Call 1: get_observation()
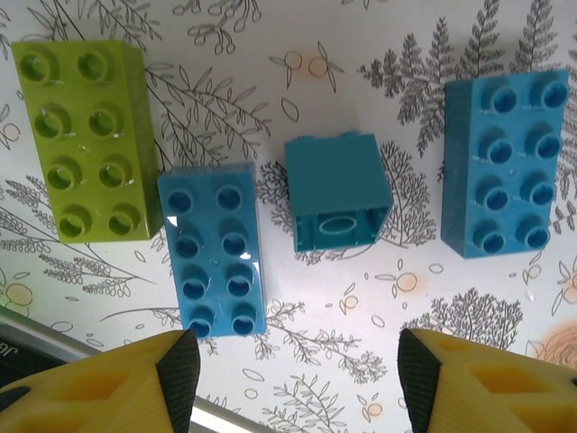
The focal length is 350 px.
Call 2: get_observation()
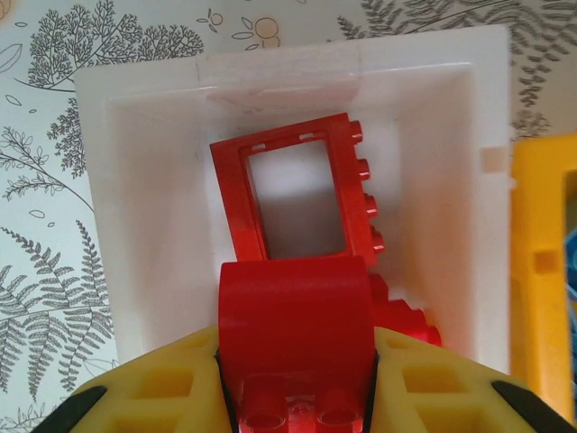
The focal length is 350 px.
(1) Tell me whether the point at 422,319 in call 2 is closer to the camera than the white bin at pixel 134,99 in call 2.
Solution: nope
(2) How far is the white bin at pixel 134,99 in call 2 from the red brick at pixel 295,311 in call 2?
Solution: about 7.8cm
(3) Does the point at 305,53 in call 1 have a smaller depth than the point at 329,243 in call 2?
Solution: yep
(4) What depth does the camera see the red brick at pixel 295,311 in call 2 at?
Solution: about 7.1cm
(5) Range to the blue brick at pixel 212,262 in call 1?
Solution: about 12.4cm
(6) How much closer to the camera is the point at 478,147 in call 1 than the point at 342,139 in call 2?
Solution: 2.1cm
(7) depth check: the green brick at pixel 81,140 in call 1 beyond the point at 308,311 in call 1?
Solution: nope
